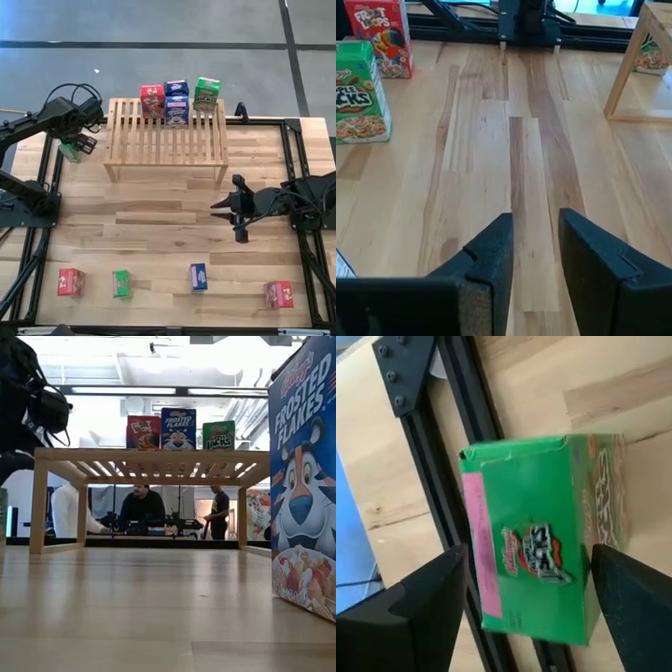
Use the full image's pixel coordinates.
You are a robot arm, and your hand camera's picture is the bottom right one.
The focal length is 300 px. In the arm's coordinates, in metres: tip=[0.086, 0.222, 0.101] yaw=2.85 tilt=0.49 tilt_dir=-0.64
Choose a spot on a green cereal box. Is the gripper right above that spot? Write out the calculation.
Green cereal box: at (542, 536)
Where the gripper would land: (534, 559)
Error right in the image ≈ 0.005 m
Error up in the image ≈ 0.011 m
Image right, in the arm's axes = (cos(yaw), sin(yaw)) = (cos(2.85), sin(2.85)) = (-0.958, 0.287)
Image up, in the arm's axes = (-sin(yaw), cos(yaw)) = (-0.287, -0.958)
Move = error right × image right + error up × image up = 0.005 × (-0.958, 0.287) + 0.011 × (-0.287, -0.958) = (-0.008, -0.009) m
Target = tip + move = (0.086, 0.222) + (-0.008, -0.009) = (0.078, 0.213) m
Distance to move = √((-0.008)² + (-0.009)²) = 0.012 m
Lined up (within 0.02 m)? 0.012 < 0.02, so yes
